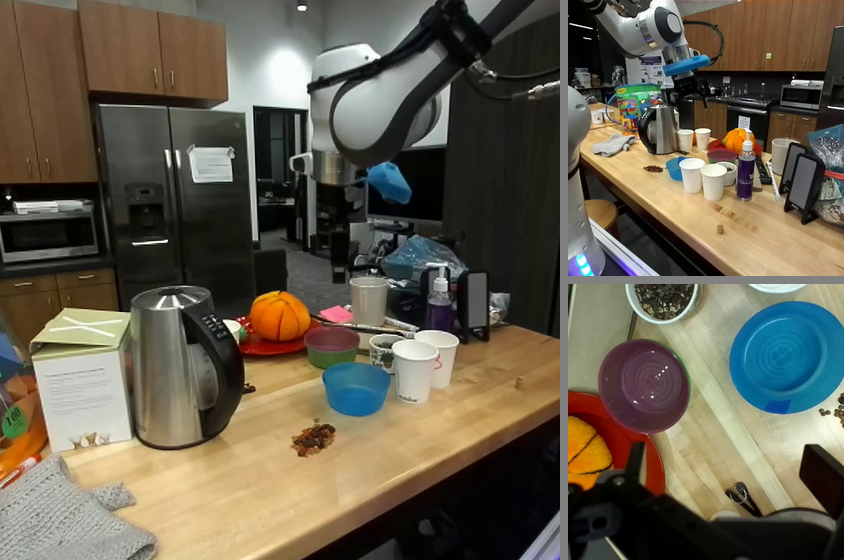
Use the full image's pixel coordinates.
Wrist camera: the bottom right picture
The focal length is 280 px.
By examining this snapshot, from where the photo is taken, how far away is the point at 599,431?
430mm

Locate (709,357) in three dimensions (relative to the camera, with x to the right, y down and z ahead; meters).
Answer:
(0.004, -0.085, 0.372)

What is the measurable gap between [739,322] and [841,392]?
5.96 inches

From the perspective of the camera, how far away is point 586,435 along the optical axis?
14.83 inches

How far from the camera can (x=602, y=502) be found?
105 millimetres

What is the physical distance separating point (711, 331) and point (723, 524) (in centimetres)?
30.4

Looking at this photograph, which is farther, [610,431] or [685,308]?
[610,431]

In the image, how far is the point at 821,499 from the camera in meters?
0.145

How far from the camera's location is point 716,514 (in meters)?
0.452

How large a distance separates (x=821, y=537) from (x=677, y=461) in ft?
1.151

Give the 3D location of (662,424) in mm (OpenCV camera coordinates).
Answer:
(-59, 3, 373)

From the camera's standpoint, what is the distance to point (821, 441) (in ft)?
1.277

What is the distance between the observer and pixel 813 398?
33.7cm

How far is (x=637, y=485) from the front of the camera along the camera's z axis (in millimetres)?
109

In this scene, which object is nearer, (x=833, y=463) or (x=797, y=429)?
(x=833, y=463)

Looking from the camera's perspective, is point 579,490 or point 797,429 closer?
point 579,490

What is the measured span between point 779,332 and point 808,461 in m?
0.228
